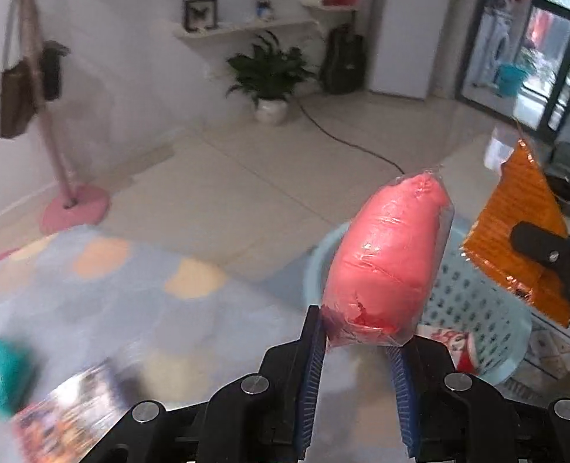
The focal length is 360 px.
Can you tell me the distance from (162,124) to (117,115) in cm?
27.2

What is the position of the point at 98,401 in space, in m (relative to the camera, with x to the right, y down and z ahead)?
(-0.113, 0.095, 0.172)

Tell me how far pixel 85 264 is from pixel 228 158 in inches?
60.99

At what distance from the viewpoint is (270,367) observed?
0.291 feet

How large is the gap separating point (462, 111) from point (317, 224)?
191.8 cm

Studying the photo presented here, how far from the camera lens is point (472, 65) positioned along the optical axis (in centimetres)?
275.6

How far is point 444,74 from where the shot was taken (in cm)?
260.4

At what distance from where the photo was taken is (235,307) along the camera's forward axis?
25.4 cm

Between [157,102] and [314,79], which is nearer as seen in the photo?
[157,102]

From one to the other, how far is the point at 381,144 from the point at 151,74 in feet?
4.280

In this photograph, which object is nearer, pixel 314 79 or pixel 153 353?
pixel 153 353

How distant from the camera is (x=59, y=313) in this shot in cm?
24.0

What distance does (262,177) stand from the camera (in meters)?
1.664

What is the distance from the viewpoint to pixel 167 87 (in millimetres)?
1678

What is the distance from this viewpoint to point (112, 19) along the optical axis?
1.264 meters

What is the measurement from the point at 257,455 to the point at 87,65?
1.719 metres

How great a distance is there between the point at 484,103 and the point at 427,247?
3.275 meters

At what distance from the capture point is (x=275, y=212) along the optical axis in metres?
1.484

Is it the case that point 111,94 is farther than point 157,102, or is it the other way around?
point 157,102

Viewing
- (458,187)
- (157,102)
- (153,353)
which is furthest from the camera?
(157,102)

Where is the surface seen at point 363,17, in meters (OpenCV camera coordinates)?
(0.515, -1.585, 2.298)

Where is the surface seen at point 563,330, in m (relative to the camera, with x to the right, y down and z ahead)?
(0.588, 0.223, 0.590)

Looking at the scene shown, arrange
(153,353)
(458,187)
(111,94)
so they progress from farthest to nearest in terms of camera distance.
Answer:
(111,94), (458,187), (153,353)
